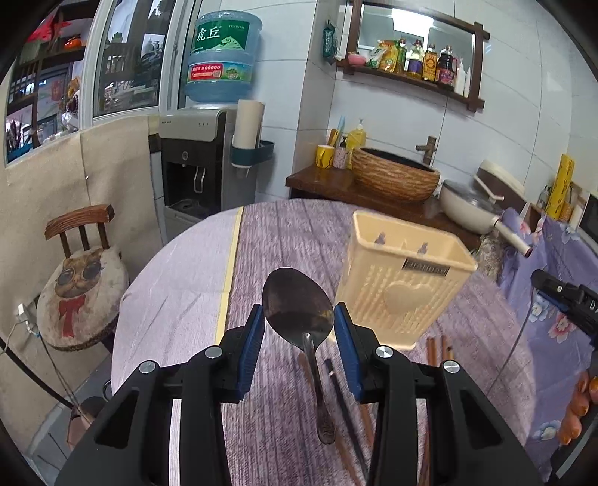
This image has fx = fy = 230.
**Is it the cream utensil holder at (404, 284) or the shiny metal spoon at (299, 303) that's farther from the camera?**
It's the cream utensil holder.

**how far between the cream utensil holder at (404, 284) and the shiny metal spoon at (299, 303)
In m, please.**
Roughly 0.138 meters in a straight line.

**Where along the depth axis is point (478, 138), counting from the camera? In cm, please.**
79.6 centimeters from the camera.

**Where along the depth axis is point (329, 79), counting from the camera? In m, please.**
0.879 meters.

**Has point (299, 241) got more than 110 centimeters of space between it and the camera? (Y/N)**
N

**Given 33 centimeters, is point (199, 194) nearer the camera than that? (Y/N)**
N

